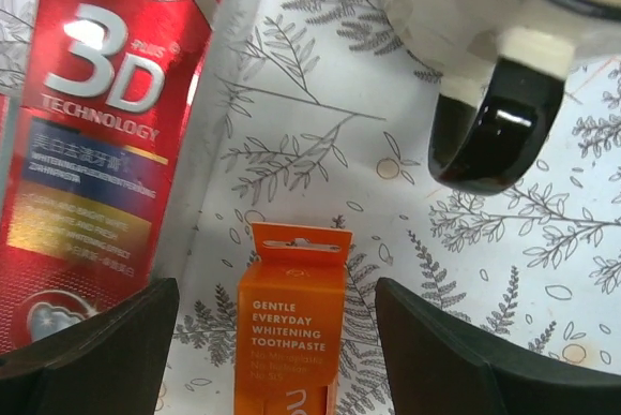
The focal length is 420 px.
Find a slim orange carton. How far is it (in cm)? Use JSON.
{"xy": [289, 337], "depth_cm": 14.3}
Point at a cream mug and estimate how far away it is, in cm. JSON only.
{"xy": [493, 112], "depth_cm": 8.5}
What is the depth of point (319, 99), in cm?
16.1
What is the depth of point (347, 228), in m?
0.17
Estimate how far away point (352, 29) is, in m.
0.15
